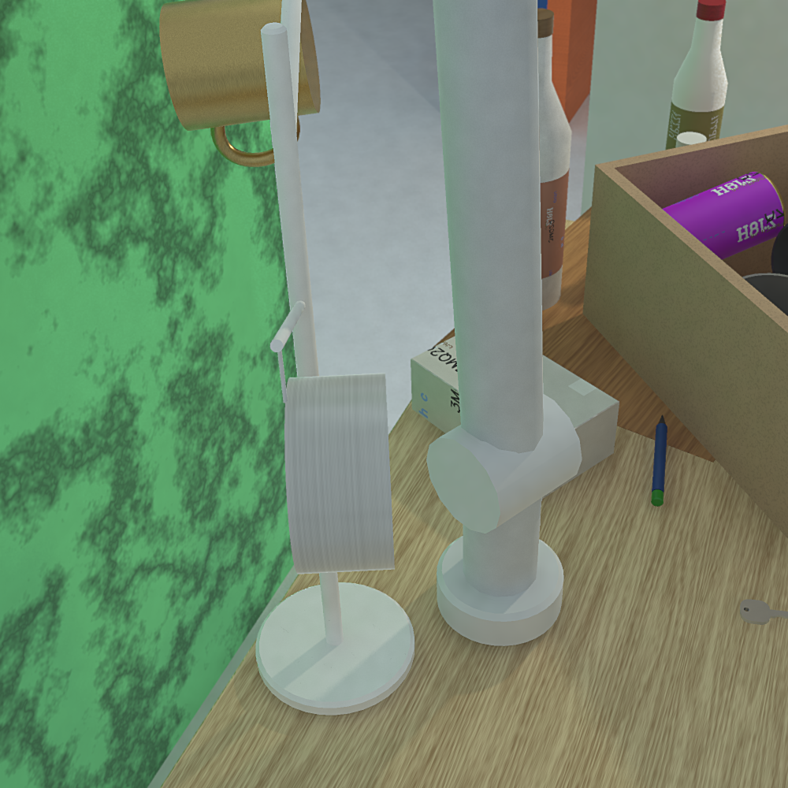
depth of the pen at [659, 463]: 38 inches
distance between the spot at pixel [611, 749] and the pen at [659, 463]: 11 inches
distance from camera to the spot at pixel [611, 749]: 30 inches
measured depth of the mug at [228, 68]: 28 inches
